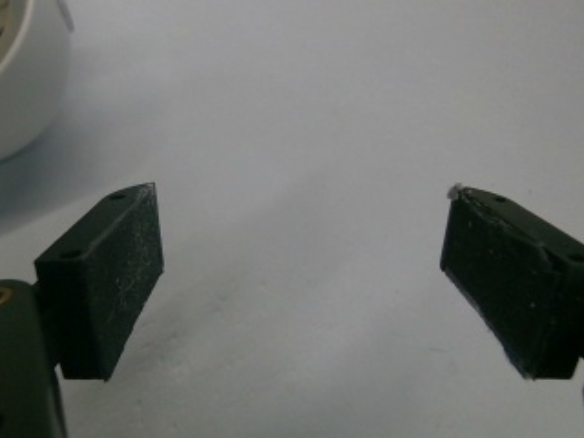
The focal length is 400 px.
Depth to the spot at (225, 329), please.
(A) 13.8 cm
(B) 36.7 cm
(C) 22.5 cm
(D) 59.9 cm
A

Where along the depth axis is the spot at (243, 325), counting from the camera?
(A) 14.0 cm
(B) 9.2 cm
A

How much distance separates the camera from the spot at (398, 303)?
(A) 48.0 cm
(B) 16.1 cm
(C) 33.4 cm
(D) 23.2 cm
B

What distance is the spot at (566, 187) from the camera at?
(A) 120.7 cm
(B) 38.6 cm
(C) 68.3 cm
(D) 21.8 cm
D

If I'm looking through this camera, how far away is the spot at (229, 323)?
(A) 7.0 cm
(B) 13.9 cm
B

